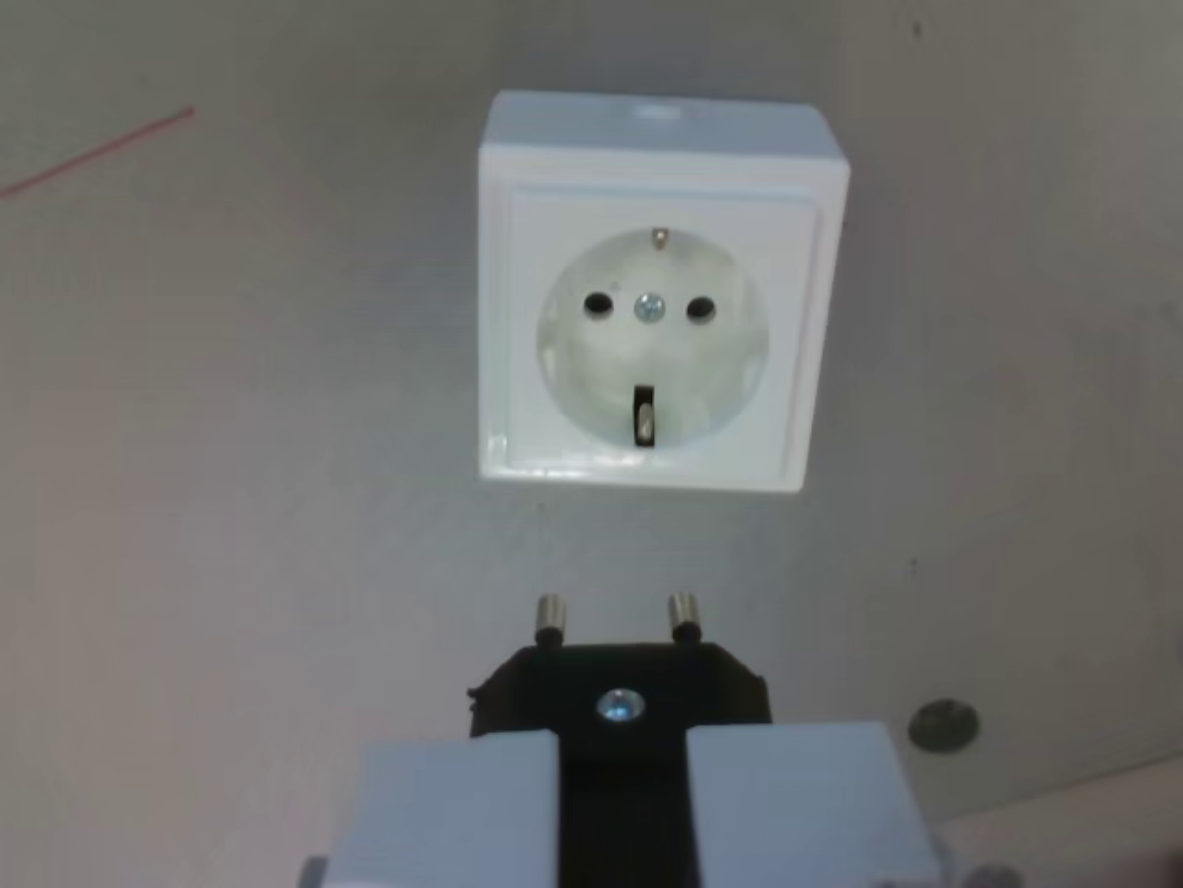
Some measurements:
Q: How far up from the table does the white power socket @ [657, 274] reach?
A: It's 5.4 cm tall.
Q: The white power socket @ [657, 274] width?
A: My estimate is 5.7 cm.
